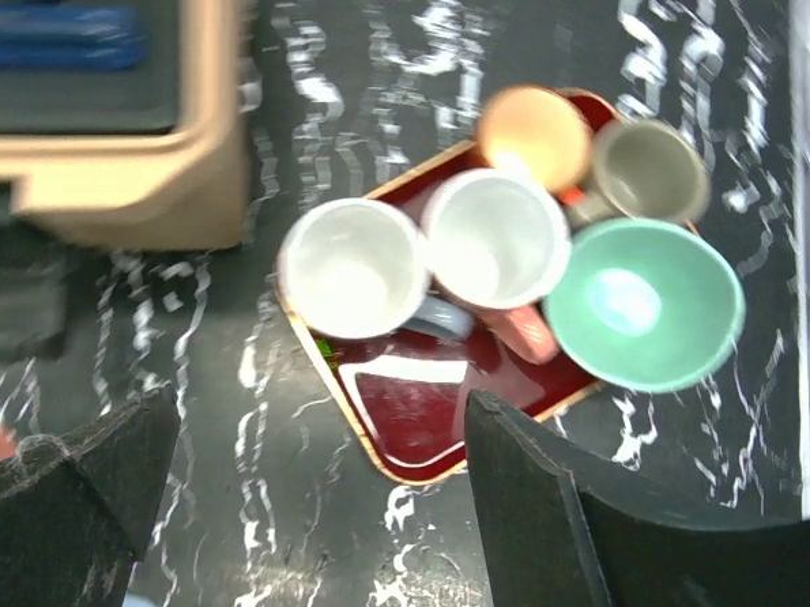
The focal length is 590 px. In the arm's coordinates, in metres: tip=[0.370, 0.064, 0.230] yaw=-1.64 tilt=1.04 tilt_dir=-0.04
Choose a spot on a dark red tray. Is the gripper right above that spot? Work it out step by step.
Dark red tray: pixel (399, 377)
Going straight down, the gripper lands at: (345, 419)
Offset right in the picture ≈ 0.033 m
Offset up in the picture ≈ 0.026 m
Picture right, in the arm's axes = (cos(yaw), sin(yaw)) = (cos(-1.64), sin(-1.64)) = (-0.069, -0.998)
Picture up, in the arm's axes = (-sin(yaw), cos(yaw)) = (0.998, -0.069)
Move = offset right × picture right + offset up × picture up = 0.033 × (-0.069, -0.998) + 0.026 × (0.998, -0.069) = (0.024, -0.035) m
Target = tip + move = (0.370, 0.064) + (0.024, -0.035) = (0.394, 0.029) m
Distance to move = √(0.024² + (-0.035)²) = 0.042 m
Lined up (within 0.02 m)? 0.042 ≥ 0.02, so no
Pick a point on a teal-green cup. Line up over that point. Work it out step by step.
Teal-green cup: pixel (644, 306)
Going straight down, the gripper lands at: (345, 419)
Offset right in the picture ≈ 0.182 m
Offset up in the picture ≈ 0.067 m
Picture right, in the arm's axes = (cos(yaw), sin(yaw)) = (cos(-1.64), sin(-1.64)) = (-0.069, -0.998)
Picture up, in the arm's axes = (-sin(yaw), cos(yaw)) = (0.998, -0.069)
Move = offset right × picture right + offset up × picture up = 0.182 × (-0.069, -0.998) + 0.067 × (0.998, -0.069) = (0.054, -0.186) m
Target = tip + move = (0.370, 0.064) + (0.054, -0.186) = (0.424, -0.122) m
Distance to move = √(0.054² + (-0.186)²) = 0.194 m
Lined up before moving (within 0.02 m)? 0.194 ≥ 0.02, so no
